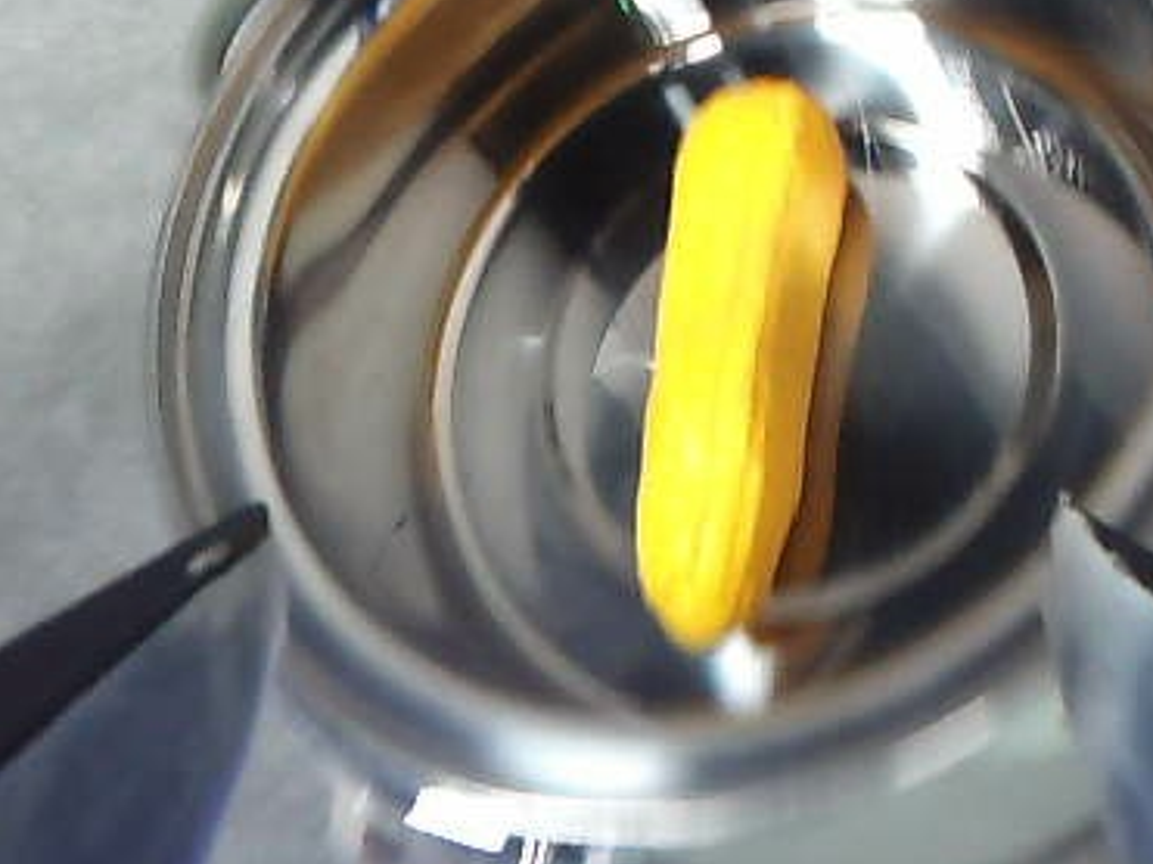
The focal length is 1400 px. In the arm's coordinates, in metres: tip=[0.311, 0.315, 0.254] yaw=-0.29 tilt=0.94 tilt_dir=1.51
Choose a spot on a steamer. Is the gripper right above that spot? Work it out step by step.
Steamer: pixel (734, 306)
Spot straight below the gripper: (848, 762)
Error right in the picture ≈ -0.027 m
Error up in the picture ≈ 0.108 m
Picture right, in the arm's axes = (cos(yaw), sin(yaw)) = (cos(-0.29), sin(-0.29)) = (0.958, -0.286)
Picture up, in the arm's axes = (-sin(yaw), cos(yaw)) = (0.286, 0.958)
Move = error right * picture right + error up * picture up = -0.027 * (0.958, -0.286) + 0.108 * (0.286, 0.958) = (0.005, 0.111) m
New position = tip + move = (0.311, 0.315) + (0.005, 0.111) = (0.316, 0.426) m
Distance to move = sqrt(0.005^2 + 0.111^2) = 0.111 m
Lined up (within 0.02 m)? 0.111 >= 0.02, so no
